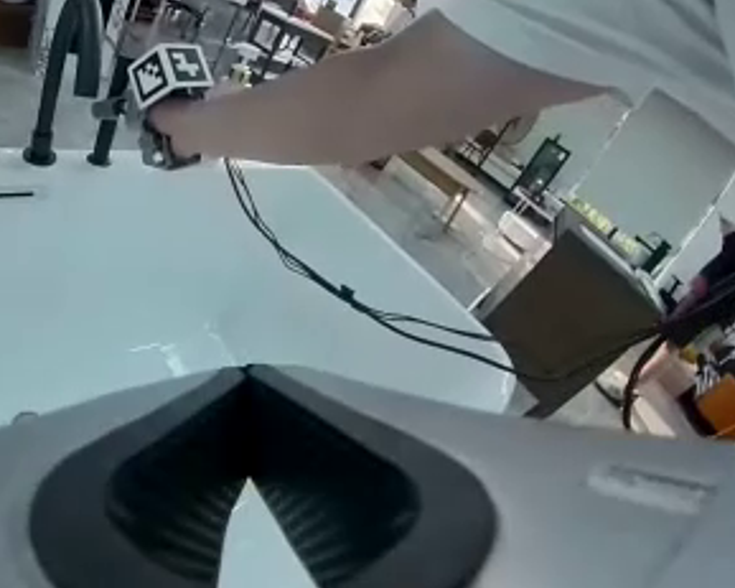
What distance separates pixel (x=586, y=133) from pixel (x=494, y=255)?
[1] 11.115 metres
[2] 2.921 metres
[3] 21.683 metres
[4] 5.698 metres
[2]
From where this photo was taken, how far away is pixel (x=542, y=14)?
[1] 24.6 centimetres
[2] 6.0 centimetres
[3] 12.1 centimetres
[1]
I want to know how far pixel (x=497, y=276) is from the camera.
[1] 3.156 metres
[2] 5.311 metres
[1]
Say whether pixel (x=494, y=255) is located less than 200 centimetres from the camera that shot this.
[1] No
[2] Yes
[1]
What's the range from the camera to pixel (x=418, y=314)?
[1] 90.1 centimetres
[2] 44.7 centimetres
[1]
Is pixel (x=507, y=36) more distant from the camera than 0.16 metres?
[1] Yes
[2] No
[1]
